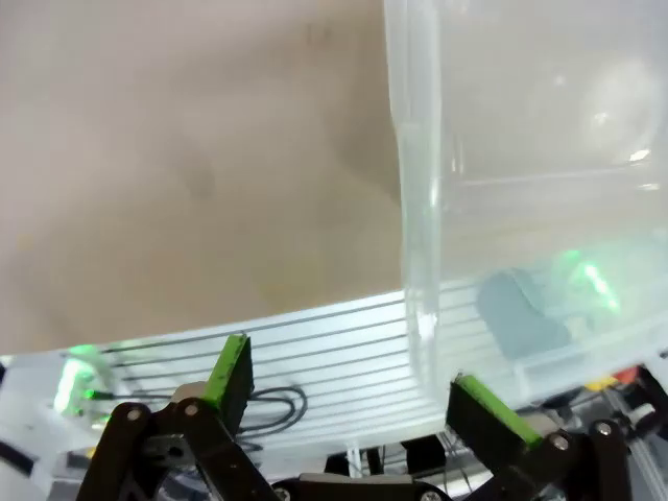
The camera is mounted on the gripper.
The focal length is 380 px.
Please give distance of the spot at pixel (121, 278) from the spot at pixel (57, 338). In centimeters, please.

9.8 centimeters

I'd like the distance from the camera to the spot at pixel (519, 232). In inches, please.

8.5 inches

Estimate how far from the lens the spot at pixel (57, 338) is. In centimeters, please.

23.0 centimeters

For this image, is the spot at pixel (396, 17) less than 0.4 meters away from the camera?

yes

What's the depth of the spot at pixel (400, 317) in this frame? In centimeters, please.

44.8 centimeters

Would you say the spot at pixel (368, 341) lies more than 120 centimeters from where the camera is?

no

